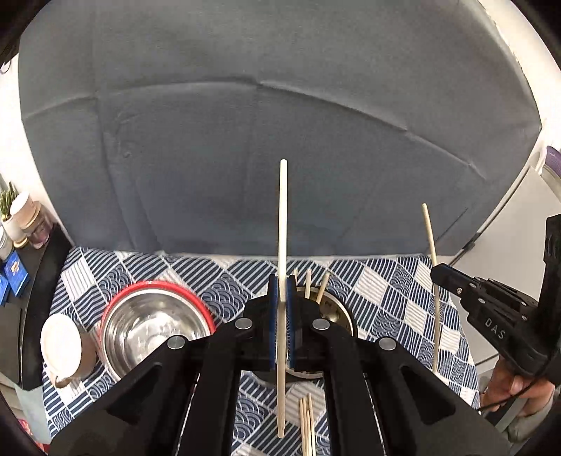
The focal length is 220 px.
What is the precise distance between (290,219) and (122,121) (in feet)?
0.949

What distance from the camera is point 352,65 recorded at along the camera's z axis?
0.175m

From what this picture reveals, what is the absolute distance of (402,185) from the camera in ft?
1.060

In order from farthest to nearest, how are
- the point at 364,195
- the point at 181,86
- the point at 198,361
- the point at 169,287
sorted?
the point at 364,195
the point at 169,287
the point at 181,86
the point at 198,361

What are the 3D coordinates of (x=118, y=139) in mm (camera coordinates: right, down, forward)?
(-200, -111, 195)

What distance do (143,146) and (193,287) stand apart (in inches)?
9.81

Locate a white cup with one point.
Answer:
[61, 346]

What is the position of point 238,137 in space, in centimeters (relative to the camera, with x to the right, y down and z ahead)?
(-4.7, -10.5, 23.1)

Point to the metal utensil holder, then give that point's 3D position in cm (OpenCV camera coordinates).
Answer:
[335,312], at (6.4, 9.6, 22.8)

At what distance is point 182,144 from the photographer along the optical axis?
22.3cm

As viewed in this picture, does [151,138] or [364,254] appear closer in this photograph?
[151,138]

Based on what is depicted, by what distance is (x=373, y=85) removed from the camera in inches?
7.60

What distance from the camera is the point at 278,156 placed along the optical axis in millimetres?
259

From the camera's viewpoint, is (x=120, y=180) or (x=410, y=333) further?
(x=410, y=333)

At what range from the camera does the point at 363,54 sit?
0.537ft

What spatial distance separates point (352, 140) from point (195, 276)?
1.123ft

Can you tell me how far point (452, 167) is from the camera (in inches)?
11.79

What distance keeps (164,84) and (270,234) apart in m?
0.286

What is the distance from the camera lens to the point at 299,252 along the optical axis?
17.09 inches

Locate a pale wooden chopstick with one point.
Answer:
(282, 218)
